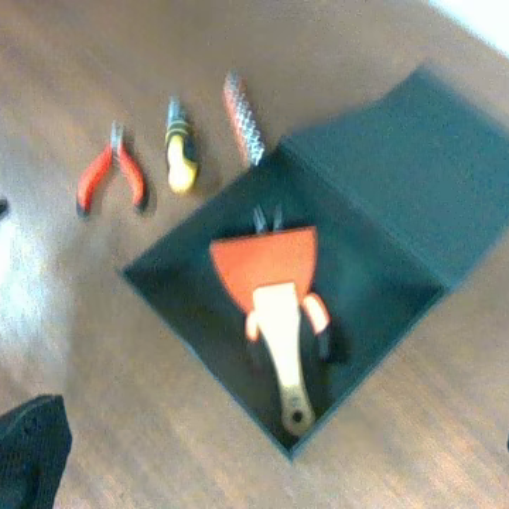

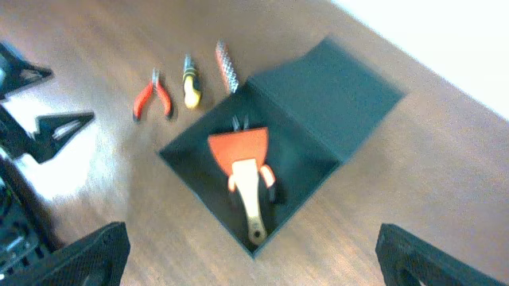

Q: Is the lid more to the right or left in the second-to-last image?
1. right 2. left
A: 1. right
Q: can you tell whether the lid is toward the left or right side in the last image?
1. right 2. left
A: 1. right
